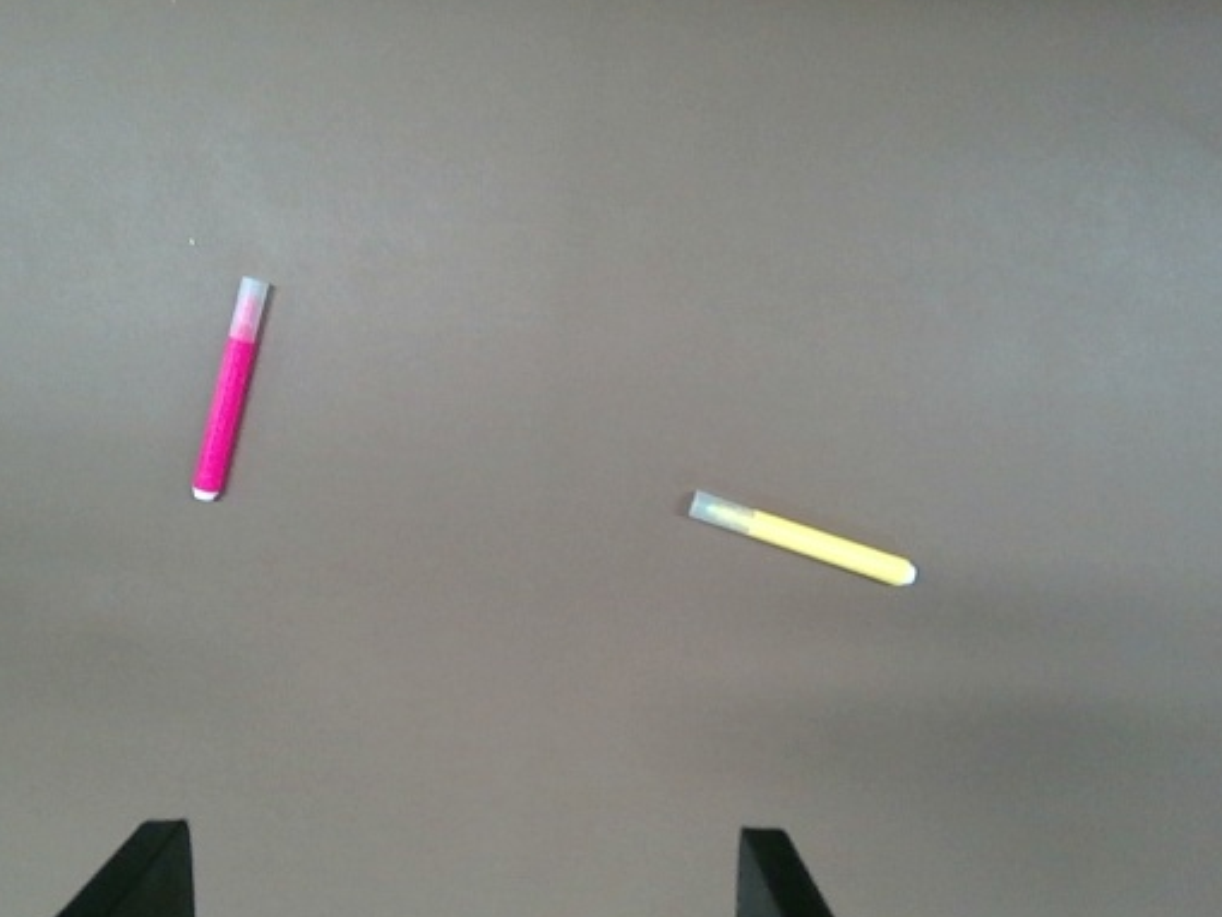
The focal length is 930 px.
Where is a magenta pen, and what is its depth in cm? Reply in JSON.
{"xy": [234, 373], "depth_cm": 54.1}
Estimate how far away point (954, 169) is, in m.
0.50
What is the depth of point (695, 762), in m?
0.56
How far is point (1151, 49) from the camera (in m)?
0.49
